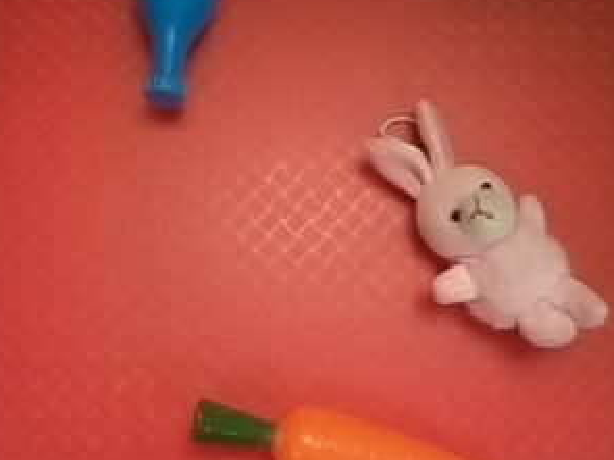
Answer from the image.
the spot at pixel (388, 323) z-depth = 0.292 metres
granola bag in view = No
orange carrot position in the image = (356, 448)
